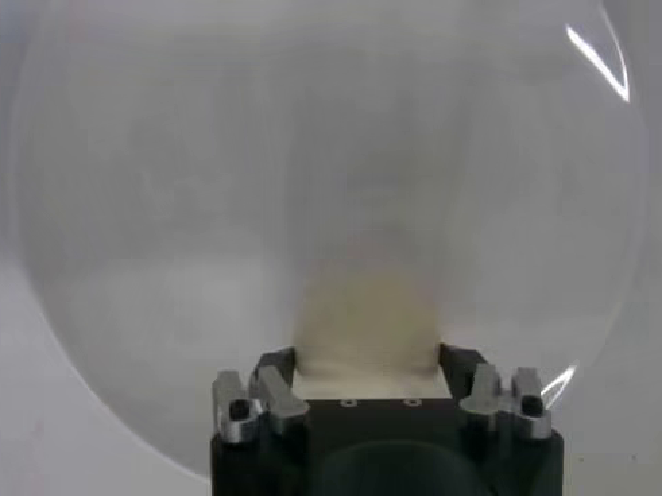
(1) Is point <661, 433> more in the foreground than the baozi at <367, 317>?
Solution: no
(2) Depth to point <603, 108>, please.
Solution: around 23.4 cm
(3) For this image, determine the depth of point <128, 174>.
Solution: around 20.5 cm
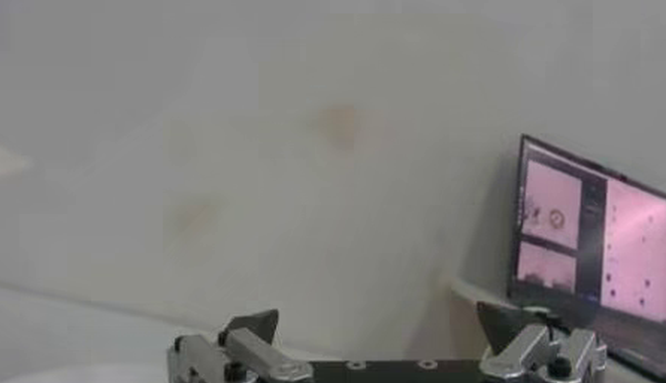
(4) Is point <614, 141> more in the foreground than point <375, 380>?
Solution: no
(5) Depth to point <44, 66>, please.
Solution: around 60.6 cm
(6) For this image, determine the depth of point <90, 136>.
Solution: around 62.8 cm
